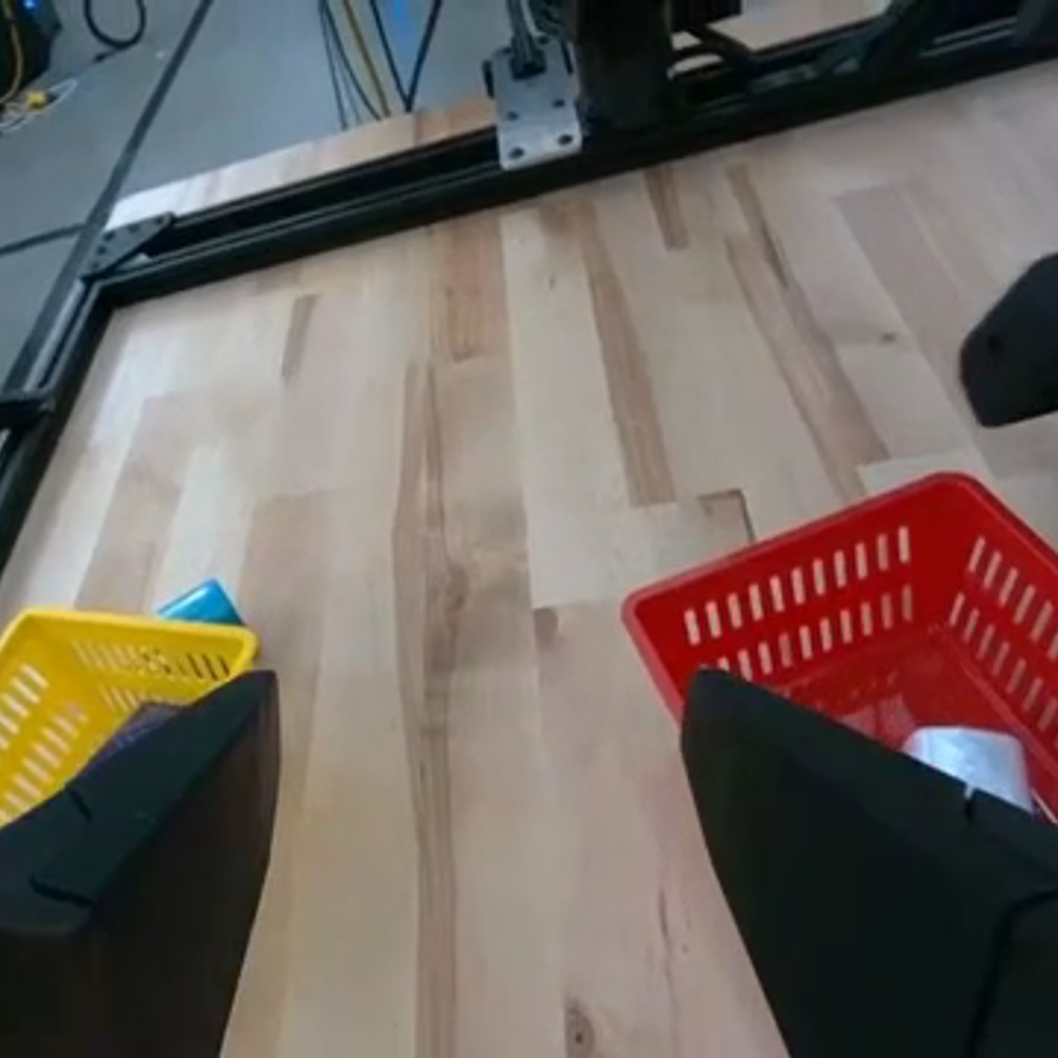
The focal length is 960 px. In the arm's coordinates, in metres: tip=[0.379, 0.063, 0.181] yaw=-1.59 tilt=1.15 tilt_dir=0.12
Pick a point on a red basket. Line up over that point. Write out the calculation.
Red basket: at (906, 615)
Going straight down, the gripper lands: below the image
Error right in the image ~ 0.100 m
Error up in the image ~ 0.131 m
Image right, in the arm's axes = (cos(yaw), sin(yaw)) = (cos(-1.59), sin(-1.59)) = (-0.019, -1.000)
Image up, in the arm's axes = (-sin(yaw), cos(yaw)) = (1.000, -0.019)
Move = error right * image right + error up * image up = 0.100 * (-0.019, -1.000) + 0.131 * (1.000, -0.019) = (0.129, -0.102) m
Goal = tip + move = (0.379, 0.063) + (0.129, -0.102) = (0.508, -0.039) m
Length of the move = sqrt(0.129**2 + (-0.102)**2) = 0.164 m
Lined up before moving (within 0.02 m)? 0.164 >= 0.02, so no
